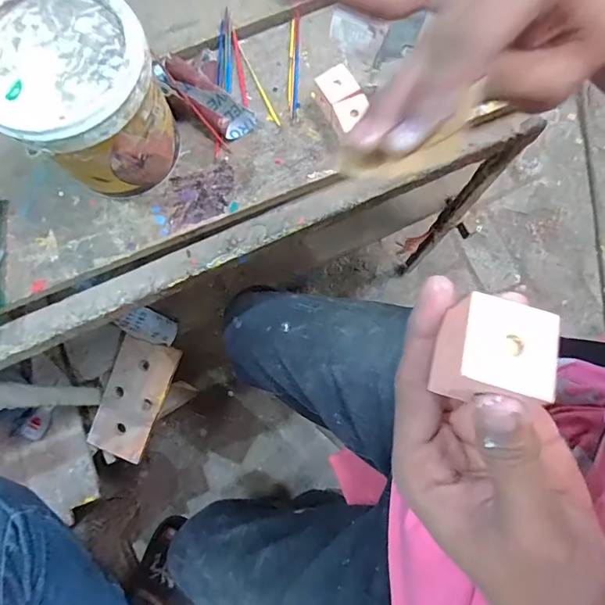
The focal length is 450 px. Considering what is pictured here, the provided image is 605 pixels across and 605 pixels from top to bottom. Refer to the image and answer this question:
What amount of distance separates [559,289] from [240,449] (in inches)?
32.84

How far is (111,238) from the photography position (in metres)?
0.428

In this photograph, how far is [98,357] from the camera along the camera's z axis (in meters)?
0.729

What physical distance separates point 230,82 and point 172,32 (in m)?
0.089

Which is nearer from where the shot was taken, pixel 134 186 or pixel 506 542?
pixel 506 542

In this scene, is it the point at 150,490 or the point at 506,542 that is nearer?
the point at 506,542

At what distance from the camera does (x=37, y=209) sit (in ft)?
1.424

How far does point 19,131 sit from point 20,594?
0.440 metres

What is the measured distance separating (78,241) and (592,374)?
471mm

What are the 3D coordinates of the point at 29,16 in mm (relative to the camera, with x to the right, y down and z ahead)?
(-200, -209, 331)

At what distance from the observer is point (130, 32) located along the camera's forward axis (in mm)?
324

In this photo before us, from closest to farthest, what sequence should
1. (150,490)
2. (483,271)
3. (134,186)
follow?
(134,186) < (150,490) < (483,271)

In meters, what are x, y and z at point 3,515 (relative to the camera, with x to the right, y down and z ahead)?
(-0.295, 0.210, 0.446)

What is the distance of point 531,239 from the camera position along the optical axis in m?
1.100

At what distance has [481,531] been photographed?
0.168 meters

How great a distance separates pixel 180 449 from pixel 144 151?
30.45 inches

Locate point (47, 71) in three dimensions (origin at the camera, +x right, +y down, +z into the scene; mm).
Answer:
(-182, -164, 322)

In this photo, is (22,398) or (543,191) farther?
(543,191)

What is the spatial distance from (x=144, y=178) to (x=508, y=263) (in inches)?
36.47

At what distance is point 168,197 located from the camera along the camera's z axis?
434 mm

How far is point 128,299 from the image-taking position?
0.439m

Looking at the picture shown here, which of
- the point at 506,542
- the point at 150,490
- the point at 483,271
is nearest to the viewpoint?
the point at 506,542

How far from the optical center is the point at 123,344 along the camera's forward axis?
2.300 ft
